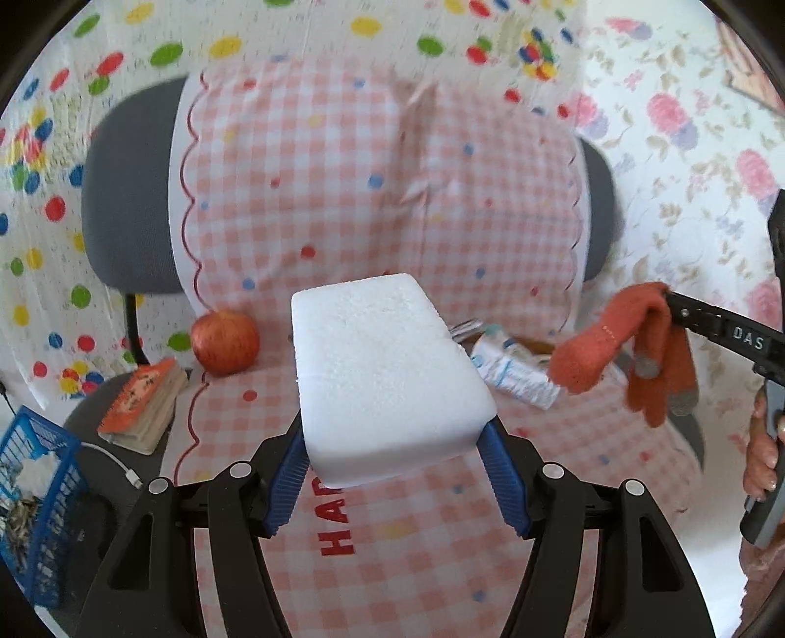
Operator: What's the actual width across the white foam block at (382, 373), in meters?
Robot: 0.065 m
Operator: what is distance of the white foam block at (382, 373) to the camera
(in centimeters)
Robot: 11.0 cm
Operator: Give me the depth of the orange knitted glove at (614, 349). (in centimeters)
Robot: 13.2 cm
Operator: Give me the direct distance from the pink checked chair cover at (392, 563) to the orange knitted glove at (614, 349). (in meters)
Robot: 0.184 m
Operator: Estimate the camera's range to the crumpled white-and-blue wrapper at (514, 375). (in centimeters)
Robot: 30.7 cm
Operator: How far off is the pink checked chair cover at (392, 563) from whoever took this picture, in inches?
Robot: 6.1 in
